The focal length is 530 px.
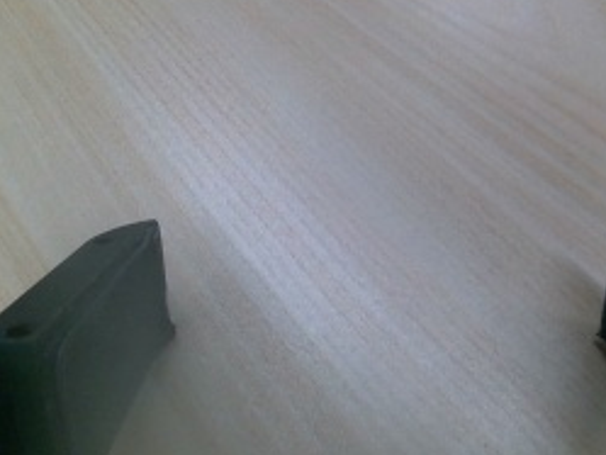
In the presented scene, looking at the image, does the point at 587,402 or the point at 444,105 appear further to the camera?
the point at 444,105

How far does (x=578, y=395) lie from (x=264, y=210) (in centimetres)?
7.2

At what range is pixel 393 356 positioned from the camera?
0.101 m

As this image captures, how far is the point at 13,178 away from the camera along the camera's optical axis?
123 millimetres

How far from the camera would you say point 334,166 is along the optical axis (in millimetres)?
120

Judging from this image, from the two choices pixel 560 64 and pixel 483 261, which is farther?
pixel 560 64

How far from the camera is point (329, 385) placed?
9.9 centimetres

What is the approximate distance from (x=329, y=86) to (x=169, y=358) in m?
0.073

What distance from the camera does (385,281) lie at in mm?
107

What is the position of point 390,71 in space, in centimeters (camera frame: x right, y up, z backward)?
(2.2, 3.9, -13.1)

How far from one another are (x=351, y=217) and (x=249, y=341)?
3.4cm

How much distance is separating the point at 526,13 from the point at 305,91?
0.065 metres

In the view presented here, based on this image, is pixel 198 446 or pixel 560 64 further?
pixel 560 64

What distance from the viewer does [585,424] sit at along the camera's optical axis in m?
0.093

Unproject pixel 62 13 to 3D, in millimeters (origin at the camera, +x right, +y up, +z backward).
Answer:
(-65, 59, -147)

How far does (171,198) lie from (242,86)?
3.4cm

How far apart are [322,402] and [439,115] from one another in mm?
71

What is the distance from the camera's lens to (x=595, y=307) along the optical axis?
4.05 inches

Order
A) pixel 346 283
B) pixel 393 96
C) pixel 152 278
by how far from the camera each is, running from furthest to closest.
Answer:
1. pixel 393 96
2. pixel 346 283
3. pixel 152 278

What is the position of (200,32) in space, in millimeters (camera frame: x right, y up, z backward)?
(-27, 52, -141)

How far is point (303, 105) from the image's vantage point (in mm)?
128

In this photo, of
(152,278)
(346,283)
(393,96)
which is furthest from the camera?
(393,96)

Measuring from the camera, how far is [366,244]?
111mm
